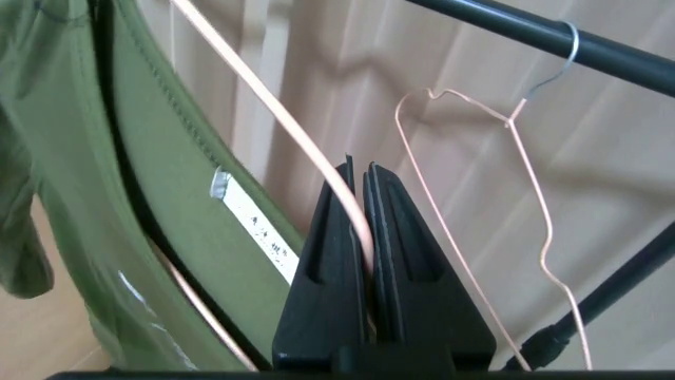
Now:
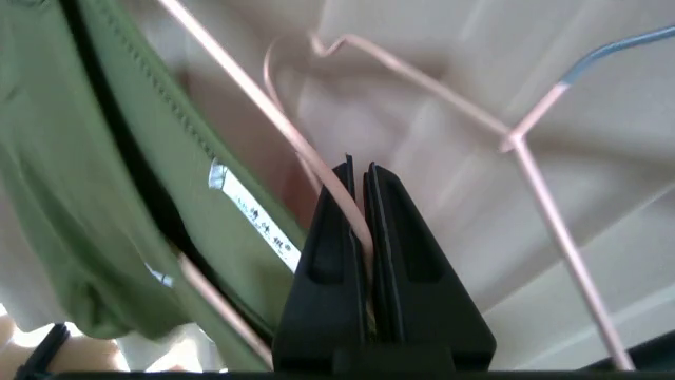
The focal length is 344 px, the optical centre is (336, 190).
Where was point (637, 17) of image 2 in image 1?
[620, 86]
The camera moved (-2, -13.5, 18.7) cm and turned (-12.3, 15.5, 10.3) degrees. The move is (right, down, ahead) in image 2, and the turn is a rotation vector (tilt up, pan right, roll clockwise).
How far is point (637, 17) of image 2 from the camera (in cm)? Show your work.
In image 1: (620, 86)
Lens distortion: small
Without the rotation = (620, 86) rotated by (12.3, -15.5, -10.3) degrees = (482, -17)
Disparity in x = 482 − 637 = -155 px
Pixels from centre = 482 − 336 = 146 px
Depth = (focal length × move right − pixels from centre × move ahead) ÷ disparity = (344 × (-2) − 146 × 18.7) ÷ (-155) = (-688 − 2730.2) ÷ (-155) = -3418.2 ÷ (-155) = 22.1 cm
